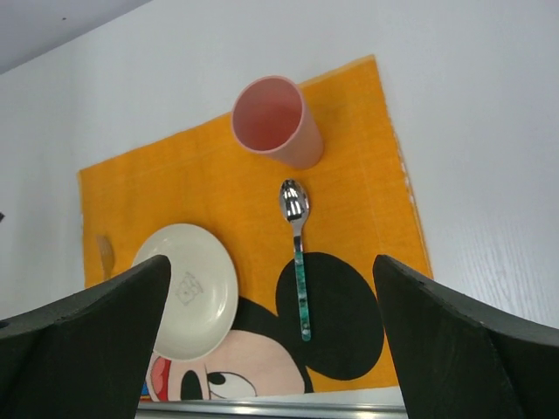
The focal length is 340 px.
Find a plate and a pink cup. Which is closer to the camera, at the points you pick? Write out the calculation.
Plate: at (203, 297), depth ≈ 51.1 cm
Pink cup: at (274, 126), depth ≈ 45.0 cm
Comparison: 45.0 < 51.1
Closer to the camera: pink cup
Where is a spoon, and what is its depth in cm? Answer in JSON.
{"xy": [293, 202], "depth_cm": 45.5}
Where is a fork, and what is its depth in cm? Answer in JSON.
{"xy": [106, 249], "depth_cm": 60.1}
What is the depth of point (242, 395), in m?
0.468
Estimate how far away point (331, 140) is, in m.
0.469
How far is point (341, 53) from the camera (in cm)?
48.3
